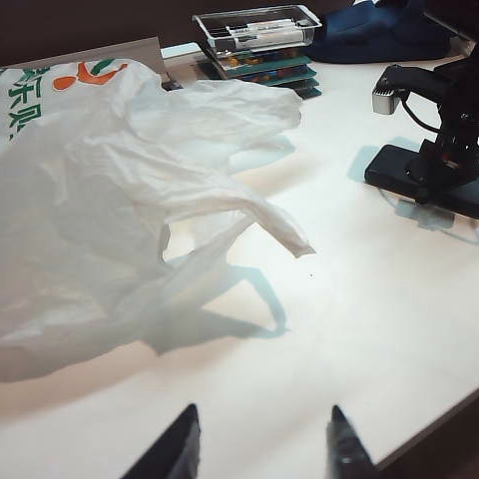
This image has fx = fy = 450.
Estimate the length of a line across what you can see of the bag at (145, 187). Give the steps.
Actual size ≈ 17.5 cm
Edge pixels: (145, 67), (147, 309)
Size in the image = √((147 − 145)² + (309 − 67)²) = 242 px
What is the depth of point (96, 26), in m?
0.666
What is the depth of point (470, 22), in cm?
39.7
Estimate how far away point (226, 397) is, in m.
0.339
